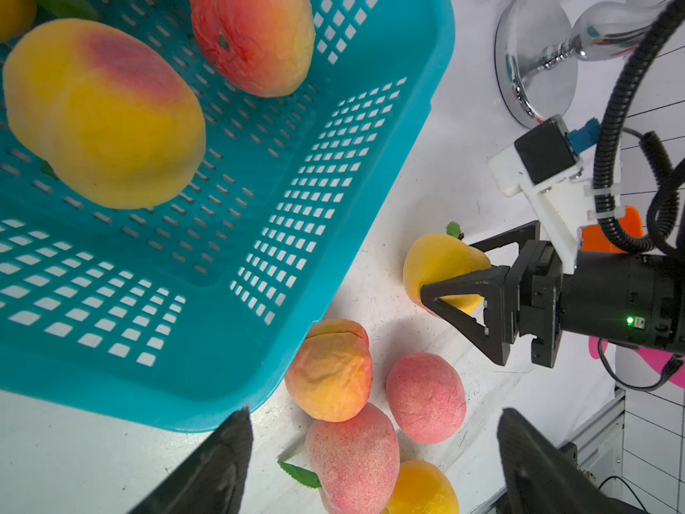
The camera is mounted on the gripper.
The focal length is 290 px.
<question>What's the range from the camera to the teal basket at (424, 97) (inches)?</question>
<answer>Estimated at 6.7 inches.</answer>
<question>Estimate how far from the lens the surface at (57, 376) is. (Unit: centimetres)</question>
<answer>Its depth is about 11.1 centimetres.</answer>
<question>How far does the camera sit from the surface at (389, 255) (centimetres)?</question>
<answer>The camera is 28.9 centimetres from the surface at (389, 255).</answer>
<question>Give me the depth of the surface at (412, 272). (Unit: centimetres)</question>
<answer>Roughly 24.0 centimetres from the viewpoint.</answer>
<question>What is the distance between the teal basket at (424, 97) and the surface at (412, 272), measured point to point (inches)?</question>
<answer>About 4.9 inches, straight-line.</answer>
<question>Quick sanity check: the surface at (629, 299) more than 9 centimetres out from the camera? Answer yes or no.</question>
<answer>yes</answer>
